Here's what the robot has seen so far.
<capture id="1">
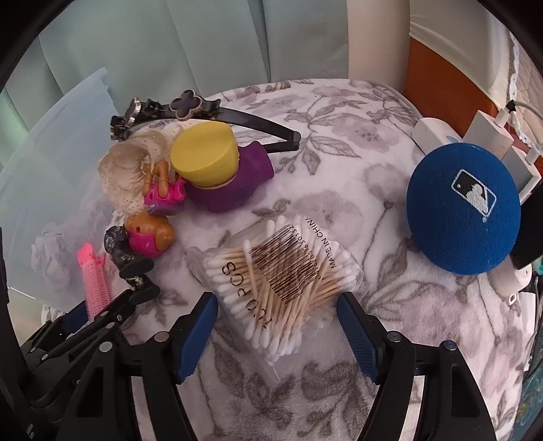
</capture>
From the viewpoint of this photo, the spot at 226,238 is 15.0 centimeters away.
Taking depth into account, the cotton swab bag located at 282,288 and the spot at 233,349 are 5.1 centimeters apart.
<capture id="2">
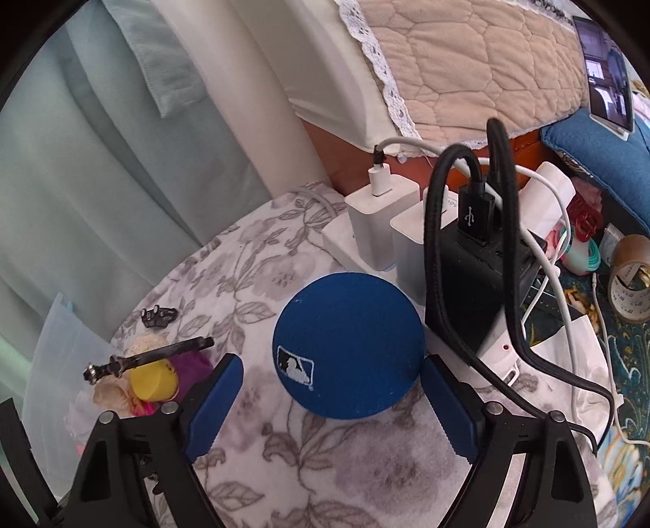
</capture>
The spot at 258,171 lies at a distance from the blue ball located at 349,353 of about 31.4 centimeters.
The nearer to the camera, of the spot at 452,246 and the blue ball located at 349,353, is the spot at 452,246.
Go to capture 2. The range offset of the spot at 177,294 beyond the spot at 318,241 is 6.3 centimeters.
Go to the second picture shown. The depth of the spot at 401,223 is 11.7 centimeters.
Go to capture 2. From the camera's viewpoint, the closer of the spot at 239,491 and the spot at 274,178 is the spot at 239,491.
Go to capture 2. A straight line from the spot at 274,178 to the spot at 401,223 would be 28.0 centimeters long.
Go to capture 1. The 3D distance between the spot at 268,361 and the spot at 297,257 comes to 6.2 centimeters.
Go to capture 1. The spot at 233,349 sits 11.3 centimeters from the camera.
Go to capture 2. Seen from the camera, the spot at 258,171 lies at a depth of 32.2 centimeters.
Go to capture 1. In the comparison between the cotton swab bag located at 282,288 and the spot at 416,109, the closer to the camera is the cotton swab bag located at 282,288.
